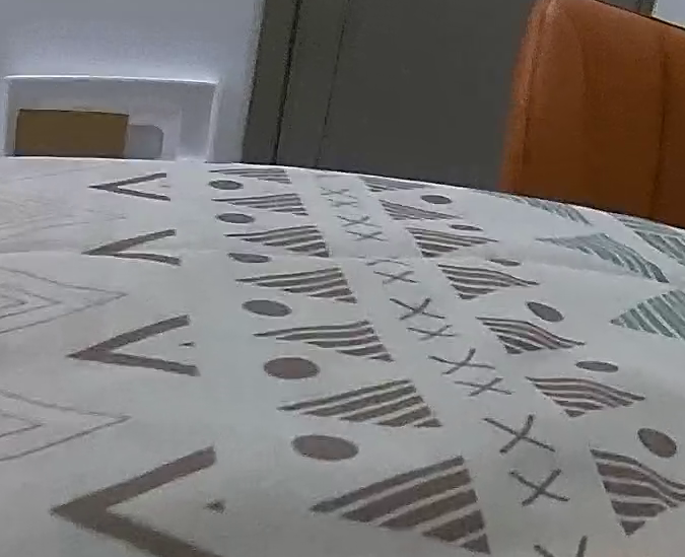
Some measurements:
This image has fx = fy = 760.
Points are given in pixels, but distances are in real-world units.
Going straight from the point at (609, 440) to the point at (548, 168) covers 0.463 meters.
The point at (484, 307) and the point at (75, 13) are 1.423 meters apart.
Seen from the camera, the point at (484, 307) lies at a depth of 0.321 meters.
The camera sees the point at (320, 186) at a depth of 0.437 meters.
The point at (561, 161) lies at roughly 0.679 meters from the camera.
